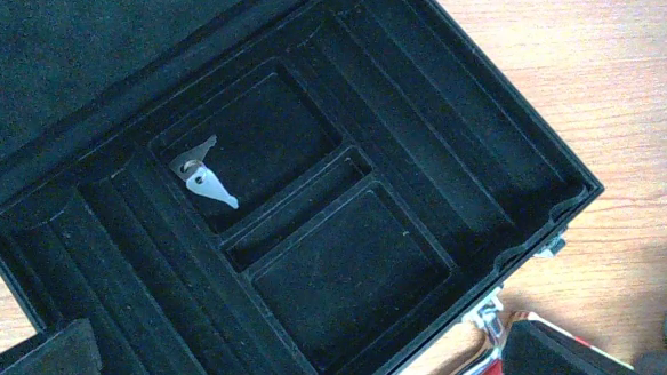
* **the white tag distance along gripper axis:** 17.6 centimetres.
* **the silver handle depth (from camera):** 24.4 centimetres.
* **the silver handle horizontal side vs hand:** Right.
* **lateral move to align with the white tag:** 5.8 centimetres left.
